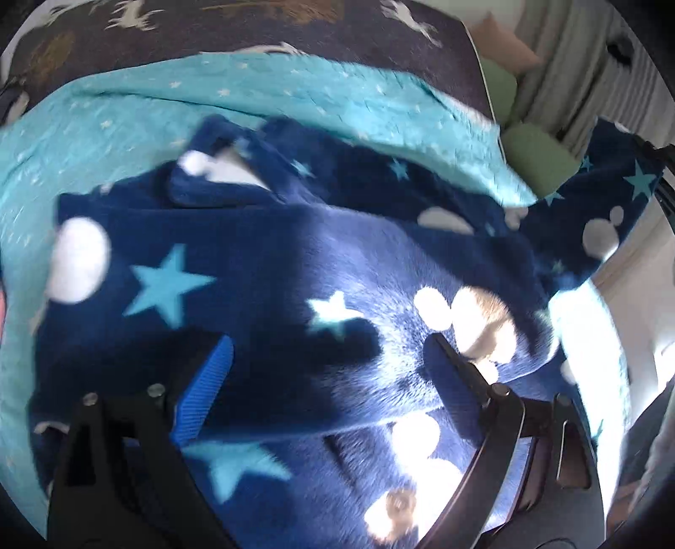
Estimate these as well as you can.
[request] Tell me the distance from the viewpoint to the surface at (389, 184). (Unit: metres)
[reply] 0.222 m
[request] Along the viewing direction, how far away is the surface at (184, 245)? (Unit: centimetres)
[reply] 12.7 cm
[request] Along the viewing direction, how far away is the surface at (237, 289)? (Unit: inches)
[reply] 4.8 in
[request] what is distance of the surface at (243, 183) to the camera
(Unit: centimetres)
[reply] 15.6 cm
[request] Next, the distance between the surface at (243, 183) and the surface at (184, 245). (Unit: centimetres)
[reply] 5.7 cm
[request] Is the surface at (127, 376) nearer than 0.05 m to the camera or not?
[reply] no
